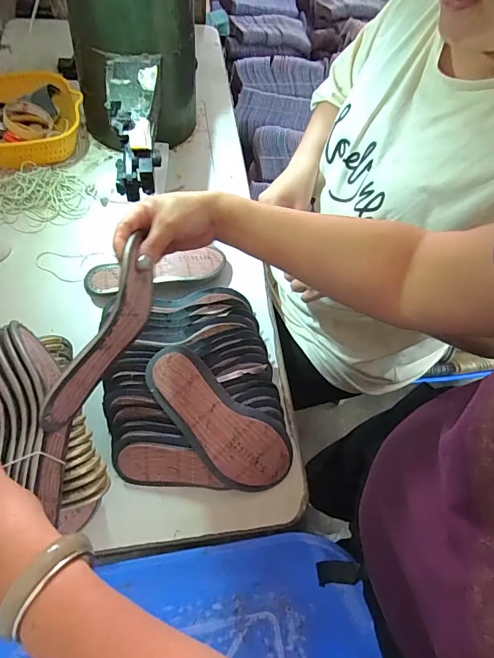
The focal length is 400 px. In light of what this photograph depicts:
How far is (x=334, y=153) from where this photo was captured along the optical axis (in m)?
0.61

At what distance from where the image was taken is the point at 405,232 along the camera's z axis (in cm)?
38.8

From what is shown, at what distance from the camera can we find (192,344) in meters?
0.56

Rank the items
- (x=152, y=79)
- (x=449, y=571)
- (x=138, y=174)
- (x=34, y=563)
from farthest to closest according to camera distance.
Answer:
(x=152, y=79) → (x=138, y=174) → (x=34, y=563) → (x=449, y=571)

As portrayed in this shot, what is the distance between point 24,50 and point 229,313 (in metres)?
0.84

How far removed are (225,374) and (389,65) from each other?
472 mm

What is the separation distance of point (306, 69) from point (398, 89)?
1.46 meters

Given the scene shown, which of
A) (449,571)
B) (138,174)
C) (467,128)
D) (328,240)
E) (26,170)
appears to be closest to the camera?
(449,571)

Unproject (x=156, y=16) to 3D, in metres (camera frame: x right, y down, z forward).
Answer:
(-0.144, -0.495, 0.620)

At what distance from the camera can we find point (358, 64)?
24.14 inches

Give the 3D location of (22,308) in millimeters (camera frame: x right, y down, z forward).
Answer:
(-362, -33, 632)

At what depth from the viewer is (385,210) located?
20.57 inches

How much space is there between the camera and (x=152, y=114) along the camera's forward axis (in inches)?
24.01

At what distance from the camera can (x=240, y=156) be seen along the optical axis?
794 millimetres

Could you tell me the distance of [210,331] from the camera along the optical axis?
56.7cm

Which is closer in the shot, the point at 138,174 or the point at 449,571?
the point at 449,571

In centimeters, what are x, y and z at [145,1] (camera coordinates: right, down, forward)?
(-15.6, -49.9, 59.6)

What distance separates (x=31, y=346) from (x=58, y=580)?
23.1cm

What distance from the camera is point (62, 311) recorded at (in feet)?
2.09

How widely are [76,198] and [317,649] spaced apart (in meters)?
0.83

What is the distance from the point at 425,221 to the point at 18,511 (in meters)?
0.51

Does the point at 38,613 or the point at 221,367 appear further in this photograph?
the point at 221,367

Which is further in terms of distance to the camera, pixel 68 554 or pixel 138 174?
pixel 138 174
